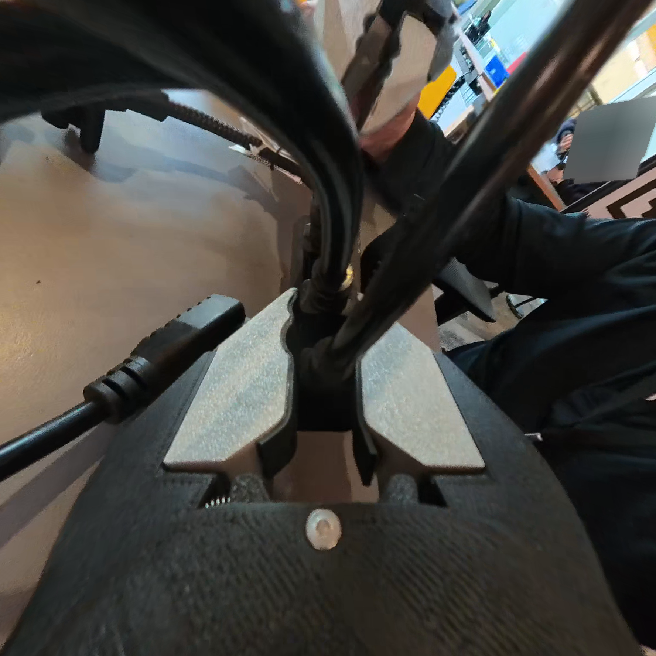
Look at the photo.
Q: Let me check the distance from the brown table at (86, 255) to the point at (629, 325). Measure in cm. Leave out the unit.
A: 44.5
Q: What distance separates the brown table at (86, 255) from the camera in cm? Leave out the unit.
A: 13.2
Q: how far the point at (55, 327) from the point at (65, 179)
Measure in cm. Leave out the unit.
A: 7.7
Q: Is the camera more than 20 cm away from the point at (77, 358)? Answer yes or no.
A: No.
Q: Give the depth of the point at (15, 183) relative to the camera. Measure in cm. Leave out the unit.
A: 12.6
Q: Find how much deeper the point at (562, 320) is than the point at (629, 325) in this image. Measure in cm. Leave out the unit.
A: 6.4
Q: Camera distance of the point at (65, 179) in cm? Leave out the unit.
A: 13.9
